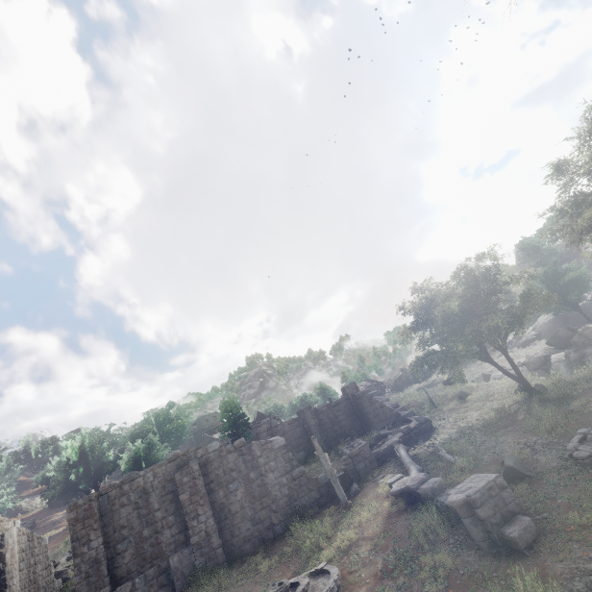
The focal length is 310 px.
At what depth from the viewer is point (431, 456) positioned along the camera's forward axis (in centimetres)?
1650

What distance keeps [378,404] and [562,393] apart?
11.8m

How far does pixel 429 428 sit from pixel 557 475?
377 inches

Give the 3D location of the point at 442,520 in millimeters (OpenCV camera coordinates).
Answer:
(5037, 7721, 10602)

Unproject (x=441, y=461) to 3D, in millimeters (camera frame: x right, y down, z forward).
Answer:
(7368, 8405, 15580)

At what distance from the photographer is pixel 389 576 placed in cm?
990

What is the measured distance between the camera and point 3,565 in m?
17.4

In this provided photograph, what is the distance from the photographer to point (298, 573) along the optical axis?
40.2 feet

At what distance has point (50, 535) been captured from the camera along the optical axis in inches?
1732

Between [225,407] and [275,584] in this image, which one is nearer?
[275,584]

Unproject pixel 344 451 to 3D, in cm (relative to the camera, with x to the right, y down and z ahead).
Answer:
(301, 964, 1914)

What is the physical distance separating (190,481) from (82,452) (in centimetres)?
4328

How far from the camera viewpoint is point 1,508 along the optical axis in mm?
55243

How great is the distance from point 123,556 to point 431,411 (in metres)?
23.2

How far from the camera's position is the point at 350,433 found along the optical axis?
92.0 ft

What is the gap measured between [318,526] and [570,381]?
16799 mm

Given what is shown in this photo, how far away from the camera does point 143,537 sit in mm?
15641

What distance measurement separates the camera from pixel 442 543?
10.0m

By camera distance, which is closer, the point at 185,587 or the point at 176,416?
the point at 185,587

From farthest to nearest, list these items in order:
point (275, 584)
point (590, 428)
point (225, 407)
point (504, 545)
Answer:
1. point (225, 407)
2. point (590, 428)
3. point (275, 584)
4. point (504, 545)

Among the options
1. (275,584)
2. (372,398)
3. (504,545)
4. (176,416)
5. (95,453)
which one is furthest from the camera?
(176,416)

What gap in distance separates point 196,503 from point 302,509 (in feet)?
18.6

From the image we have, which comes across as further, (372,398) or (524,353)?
(524,353)
